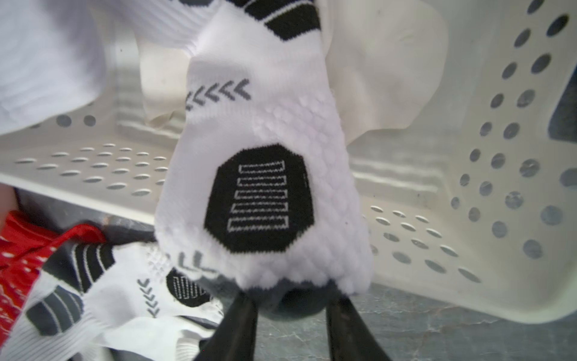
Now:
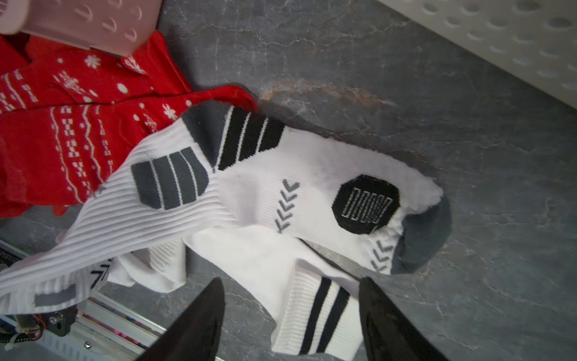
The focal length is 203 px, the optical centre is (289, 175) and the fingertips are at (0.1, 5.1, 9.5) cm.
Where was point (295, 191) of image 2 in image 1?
[149, 285]
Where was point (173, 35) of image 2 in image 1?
[31, 202]
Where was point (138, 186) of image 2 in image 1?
[36, 324]
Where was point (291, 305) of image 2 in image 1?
out of view
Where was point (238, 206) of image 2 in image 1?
[108, 314]
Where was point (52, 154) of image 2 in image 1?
out of view
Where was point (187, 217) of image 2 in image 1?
[77, 334]
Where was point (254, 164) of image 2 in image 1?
[109, 279]
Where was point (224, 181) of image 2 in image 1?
[90, 299]
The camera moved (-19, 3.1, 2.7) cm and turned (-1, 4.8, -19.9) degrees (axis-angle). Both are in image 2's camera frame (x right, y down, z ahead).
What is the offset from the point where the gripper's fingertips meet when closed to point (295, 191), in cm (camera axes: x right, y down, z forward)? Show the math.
In image 1: (149, 285)
Lens distortion: small
Corrected for the turn = (149, 285) rotated by (1, -4.8, 19.9) degrees = (92, 228)
Parallax in x = 92 - 295 = -203 px
Pixels from centre = 92 - 289 = -197 px
Depth = (focal length · move right - pixels from centre · move ahead) / parallax = (203 · (-19) - (-197) · 2.7) / (-203) = (-3857 - (-531.9)) / (-203) = -3325.1 / (-203) = 16.4 cm
Right of the camera = (x - centre x) · depth / focal length = (295 - 289) · 16.4 / 203 = 0.5 cm
Down from the camera = (y - centre y) · depth / focal length = (191 - 175) · 16.4 / 203 = 1.3 cm
Offset = (right, down, depth) - fingertips = (0.5, 1.3, 16.4) - (0.1, 5.1, 9.5) = (0.4, -3.8, 6.9) cm
Is that point where the fingertips would close? no
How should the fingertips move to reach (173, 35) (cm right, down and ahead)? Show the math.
In image 1: (31, 202)
Lens distortion: small
Corrected for the turn = (31, 202) rotated by (1, -4.8, 19.9) degrees = (-11, 98)
Parallax in x = -11 - 173 = -184 px
Pixels from centre = -11 - 289 = -300 px
Depth = (focal length · move right - pixels from centre · move ahead) / parallax = (203 · (-19) - (-300) · 2.7) / (-184) = (-3857 - (-810)) / (-184) = -3047 / (-184) = 16.6 cm
Right of the camera ≈ -9.6 cm
Down from the camera ≈ -10.7 cm
Offset = (right, down, depth) - fingertips = (-9.6, -10.7, 16.6) - (0.1, 5.1, 9.5) = (-9.7, -15.8, 7.1) cm
Is that point where the fingertips would close? no
